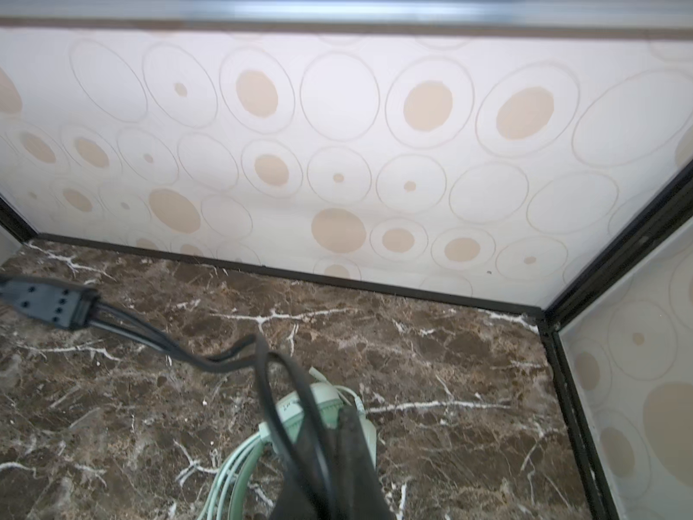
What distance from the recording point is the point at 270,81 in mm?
367

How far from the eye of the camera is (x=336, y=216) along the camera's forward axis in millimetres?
516

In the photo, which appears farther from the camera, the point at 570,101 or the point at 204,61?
the point at 204,61

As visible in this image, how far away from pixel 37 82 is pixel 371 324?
25.00 inches

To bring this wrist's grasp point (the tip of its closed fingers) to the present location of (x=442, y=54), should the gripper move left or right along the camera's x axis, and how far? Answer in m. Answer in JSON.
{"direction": "right", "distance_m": 0.109}

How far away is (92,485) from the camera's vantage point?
373 millimetres

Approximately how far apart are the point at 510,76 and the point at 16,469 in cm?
78.6

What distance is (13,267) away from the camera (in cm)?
58.9

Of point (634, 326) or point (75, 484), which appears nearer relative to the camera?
point (75, 484)

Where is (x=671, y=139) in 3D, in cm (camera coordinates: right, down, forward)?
(36.8, -12.9, 35.0)

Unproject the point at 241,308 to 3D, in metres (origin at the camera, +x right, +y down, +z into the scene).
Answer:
(-0.201, 0.087, 0.545)

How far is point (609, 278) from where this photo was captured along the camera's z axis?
1.563 ft

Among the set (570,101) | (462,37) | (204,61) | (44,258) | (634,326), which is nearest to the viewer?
(462,37)

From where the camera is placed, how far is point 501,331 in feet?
1.748

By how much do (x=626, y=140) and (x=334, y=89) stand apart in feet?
1.150

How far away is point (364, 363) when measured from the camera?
489 mm

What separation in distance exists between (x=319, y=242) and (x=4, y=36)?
523mm

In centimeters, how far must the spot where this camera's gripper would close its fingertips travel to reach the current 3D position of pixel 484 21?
34.2

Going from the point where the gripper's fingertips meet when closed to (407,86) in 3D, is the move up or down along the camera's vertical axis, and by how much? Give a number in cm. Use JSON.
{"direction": "up", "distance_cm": 24.3}

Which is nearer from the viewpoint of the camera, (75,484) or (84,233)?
(75,484)

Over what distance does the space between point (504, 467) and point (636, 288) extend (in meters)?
0.305

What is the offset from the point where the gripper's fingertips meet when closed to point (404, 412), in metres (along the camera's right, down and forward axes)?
(0.092, 0.164, 0.351)

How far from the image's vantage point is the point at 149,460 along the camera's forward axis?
393 millimetres

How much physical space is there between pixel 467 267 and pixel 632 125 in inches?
10.91

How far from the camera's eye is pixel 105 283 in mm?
570

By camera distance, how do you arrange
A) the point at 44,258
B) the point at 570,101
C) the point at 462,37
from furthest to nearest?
the point at 44,258 > the point at 570,101 > the point at 462,37

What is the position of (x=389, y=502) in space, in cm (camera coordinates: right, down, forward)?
(5.4, 29.0, 37.9)
